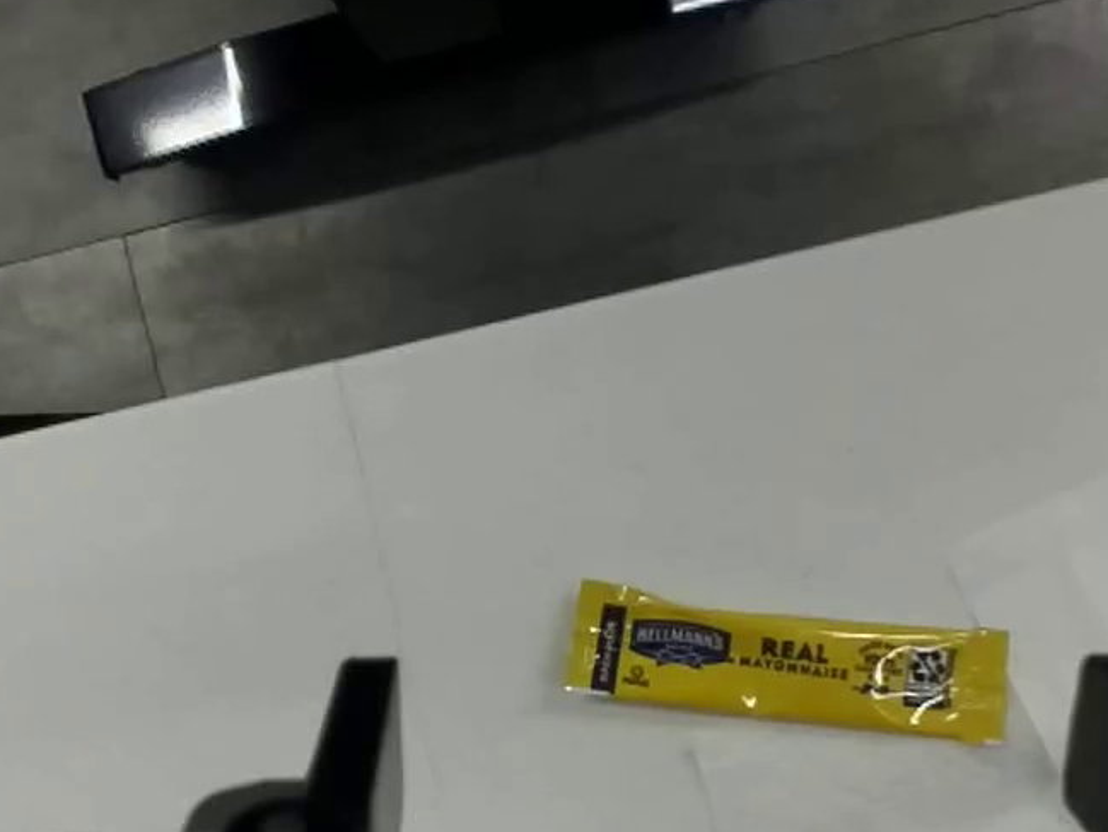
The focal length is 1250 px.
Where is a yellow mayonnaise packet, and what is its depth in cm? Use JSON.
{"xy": [859, 675], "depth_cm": 31.2}
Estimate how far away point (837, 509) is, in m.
0.31
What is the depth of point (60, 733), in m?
0.34
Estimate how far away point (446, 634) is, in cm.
32.7
